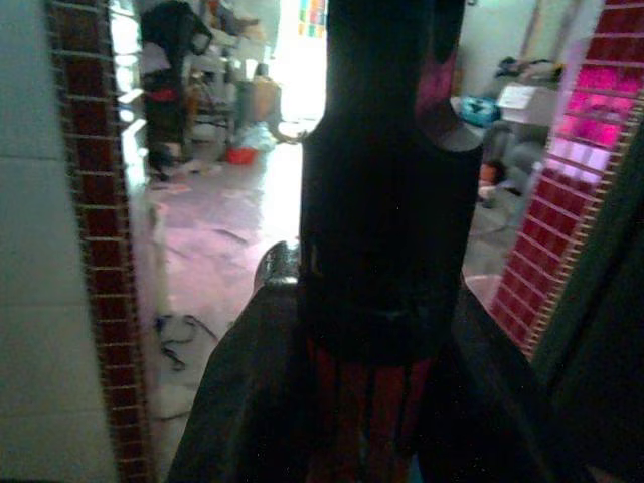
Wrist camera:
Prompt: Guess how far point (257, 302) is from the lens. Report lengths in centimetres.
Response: 7.0

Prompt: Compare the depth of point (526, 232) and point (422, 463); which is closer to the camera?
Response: point (422, 463)

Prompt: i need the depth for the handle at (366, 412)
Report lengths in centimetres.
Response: 6.2

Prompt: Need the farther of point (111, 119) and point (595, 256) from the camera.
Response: point (595, 256)

